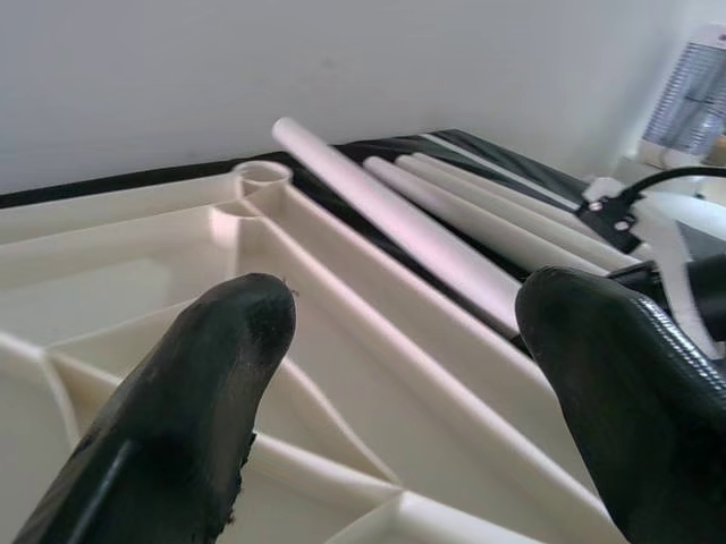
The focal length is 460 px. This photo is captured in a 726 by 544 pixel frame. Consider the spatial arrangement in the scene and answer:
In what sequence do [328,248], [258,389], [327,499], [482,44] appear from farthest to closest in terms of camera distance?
[482,44]
[328,248]
[327,499]
[258,389]

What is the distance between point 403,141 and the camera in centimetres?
76.9

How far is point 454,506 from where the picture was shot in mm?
229

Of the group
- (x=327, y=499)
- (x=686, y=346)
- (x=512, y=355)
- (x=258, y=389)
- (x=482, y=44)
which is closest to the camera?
(x=686, y=346)

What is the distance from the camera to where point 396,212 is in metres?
0.415

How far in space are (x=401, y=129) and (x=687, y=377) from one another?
2.515 feet

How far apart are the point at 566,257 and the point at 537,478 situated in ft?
0.914

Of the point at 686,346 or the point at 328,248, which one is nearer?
the point at 686,346

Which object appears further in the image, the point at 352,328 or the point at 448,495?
the point at 352,328

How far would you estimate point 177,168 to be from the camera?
1.685 ft

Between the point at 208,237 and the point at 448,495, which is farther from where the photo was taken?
the point at 208,237

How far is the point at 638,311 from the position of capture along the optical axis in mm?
70

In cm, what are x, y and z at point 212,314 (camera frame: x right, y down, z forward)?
(-2.5, 0.7, 7.4)

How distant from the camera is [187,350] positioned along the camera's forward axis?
0.214ft

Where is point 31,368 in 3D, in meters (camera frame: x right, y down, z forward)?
(-0.182, 0.054, 0.246)

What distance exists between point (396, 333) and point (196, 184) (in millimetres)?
257

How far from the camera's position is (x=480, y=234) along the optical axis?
0.505m

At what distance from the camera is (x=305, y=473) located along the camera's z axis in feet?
0.723

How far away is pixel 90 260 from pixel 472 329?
29.1cm

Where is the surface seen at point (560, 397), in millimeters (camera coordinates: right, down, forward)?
(36, 24, 86)

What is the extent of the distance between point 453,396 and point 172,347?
0.246 m

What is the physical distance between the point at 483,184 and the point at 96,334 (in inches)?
18.20

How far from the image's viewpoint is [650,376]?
2.53 inches
